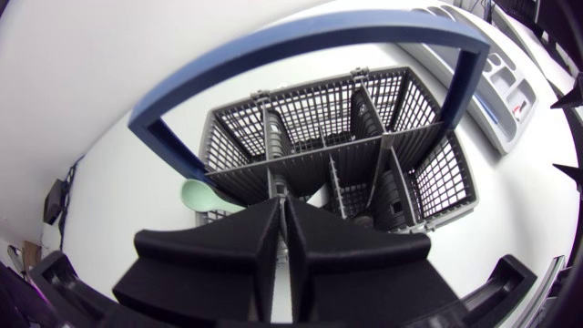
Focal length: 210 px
Quick one: depth of the pale green spoon bowl at column 202, row 193? Tell me briefly.
Answer: Depth: 154mm.
For this image, determine the depth of the point at column 153, row 94. Tell me briefly.
Answer: Somewhere near 85mm.
Length of the straight line joining the point at column 273, row 316 and the point at column 224, row 197? Tell me briefly.
Answer: 165mm or so.
The basket at column 365, row 118 is how far from the camera? Tell me briefly.
Answer: Depth: 185mm.
need distance the point at column 245, row 224 to the basket at column 365, row 118
Tell me briefly.
Answer: About 162mm.
i need the depth for the point at column 273, row 316
Tell me briefly.
Answer: 190mm or so.
